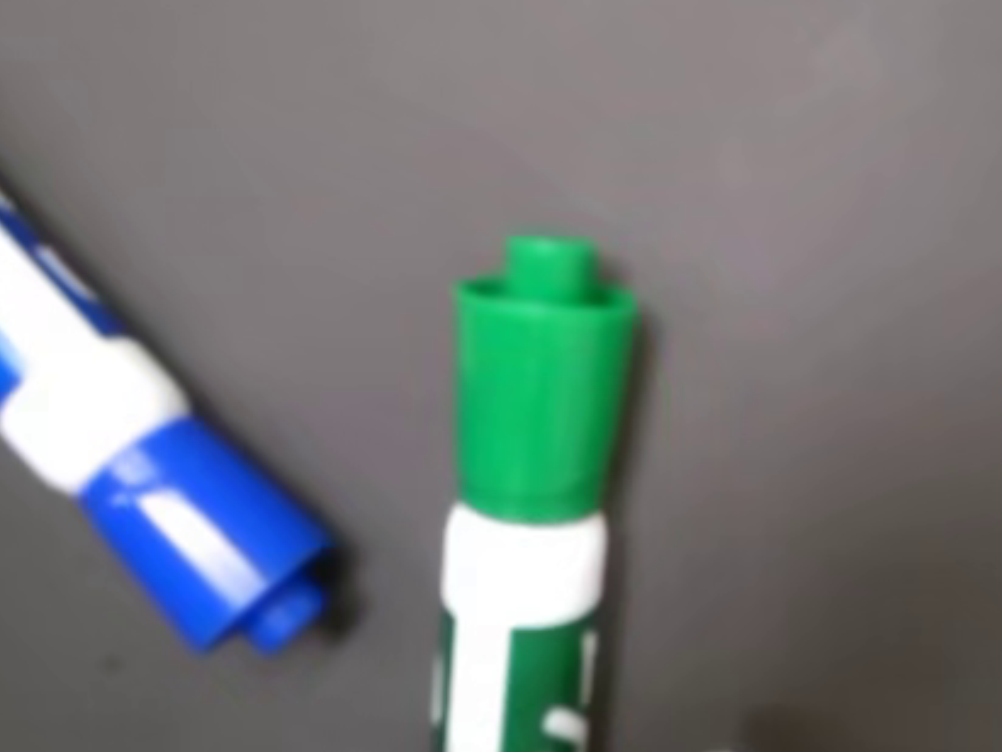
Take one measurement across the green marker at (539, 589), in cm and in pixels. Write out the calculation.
Actual span ≈ 1.7 cm
Endpoints: (444, 584), (599, 593)
Apparent span = √((599 − 444)² + (593 − 584)²) = 155 px
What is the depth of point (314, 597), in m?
0.105
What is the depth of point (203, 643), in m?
0.101
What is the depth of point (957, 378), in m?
0.090
